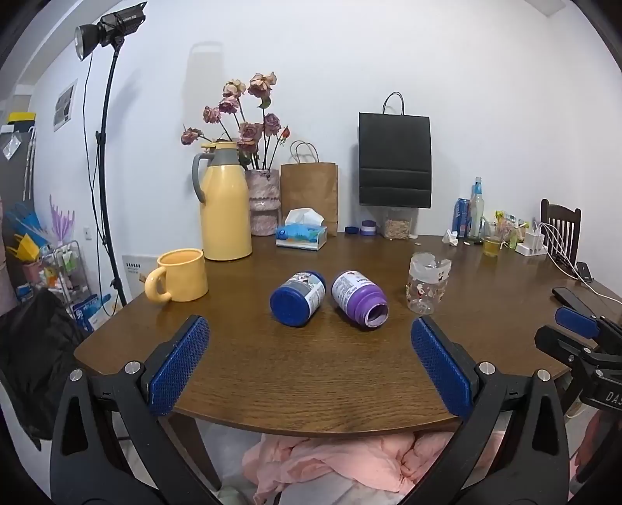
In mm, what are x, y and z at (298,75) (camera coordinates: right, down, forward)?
(-40, -673, 763)

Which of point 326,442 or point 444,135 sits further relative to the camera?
point 444,135

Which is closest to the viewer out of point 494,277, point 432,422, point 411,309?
point 432,422

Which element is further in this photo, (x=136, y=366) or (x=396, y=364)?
(x=396, y=364)

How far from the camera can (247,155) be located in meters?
0.767

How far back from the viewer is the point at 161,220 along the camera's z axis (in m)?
0.995

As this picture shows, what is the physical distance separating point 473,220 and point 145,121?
1573 mm

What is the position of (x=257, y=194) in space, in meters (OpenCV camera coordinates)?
(-0.179, -0.183, 0.800)

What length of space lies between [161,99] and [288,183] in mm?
781

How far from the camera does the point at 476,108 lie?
2.329 feet

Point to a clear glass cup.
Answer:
(428, 282)

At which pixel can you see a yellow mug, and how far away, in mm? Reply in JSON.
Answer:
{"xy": [181, 276], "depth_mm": 381}

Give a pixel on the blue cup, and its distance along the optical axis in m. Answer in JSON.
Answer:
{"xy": [297, 297], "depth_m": 0.324}

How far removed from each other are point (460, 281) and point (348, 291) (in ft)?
1.073

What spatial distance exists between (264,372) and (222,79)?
105.8 centimetres

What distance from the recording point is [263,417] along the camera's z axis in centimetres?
18.8

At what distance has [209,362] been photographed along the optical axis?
259mm

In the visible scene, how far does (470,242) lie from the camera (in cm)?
80.2

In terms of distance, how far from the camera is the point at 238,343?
0.300 meters

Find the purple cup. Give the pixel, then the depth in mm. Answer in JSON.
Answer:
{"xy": [360, 297], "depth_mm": 325}

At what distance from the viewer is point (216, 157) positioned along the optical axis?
21.64 inches
